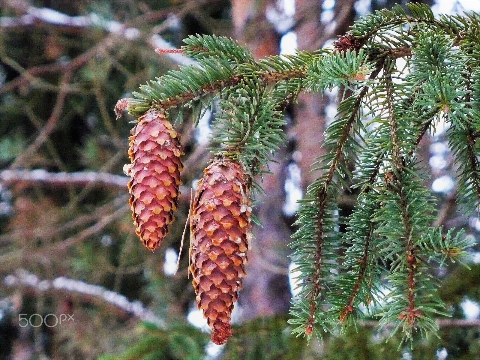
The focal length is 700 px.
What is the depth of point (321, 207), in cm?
47.3
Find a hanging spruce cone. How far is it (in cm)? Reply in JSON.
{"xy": [220, 242], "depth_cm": 44.2}
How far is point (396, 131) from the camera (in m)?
0.447
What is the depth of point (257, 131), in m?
0.441
